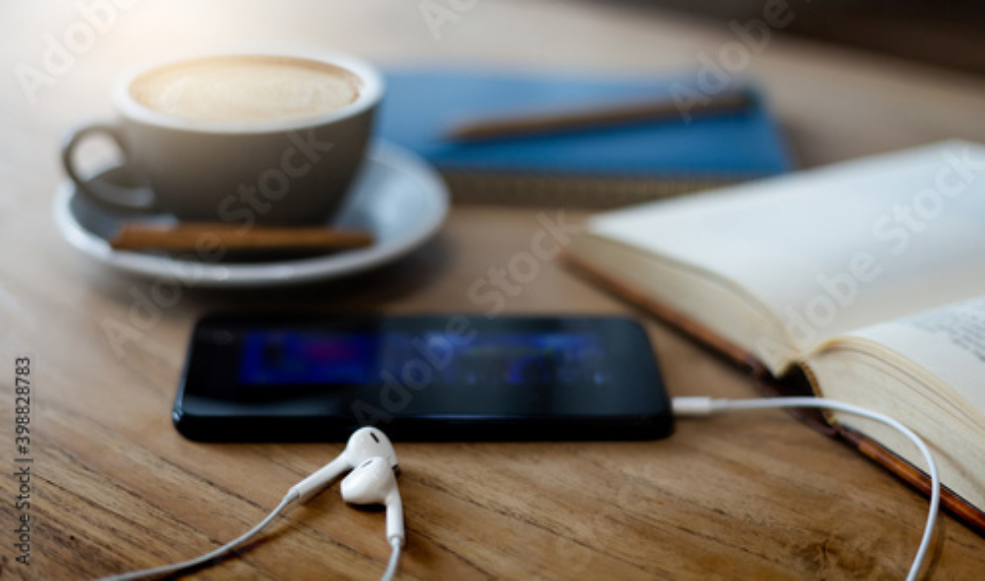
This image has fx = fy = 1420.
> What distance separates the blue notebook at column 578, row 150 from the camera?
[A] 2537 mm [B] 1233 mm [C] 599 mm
C
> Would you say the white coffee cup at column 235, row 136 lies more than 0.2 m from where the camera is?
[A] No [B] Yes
B
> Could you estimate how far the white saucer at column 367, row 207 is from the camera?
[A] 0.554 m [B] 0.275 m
A
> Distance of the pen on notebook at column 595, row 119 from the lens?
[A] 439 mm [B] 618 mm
B
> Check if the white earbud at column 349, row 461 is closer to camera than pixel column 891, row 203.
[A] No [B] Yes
B
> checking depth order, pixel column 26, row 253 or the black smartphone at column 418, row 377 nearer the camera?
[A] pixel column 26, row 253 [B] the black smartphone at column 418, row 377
B
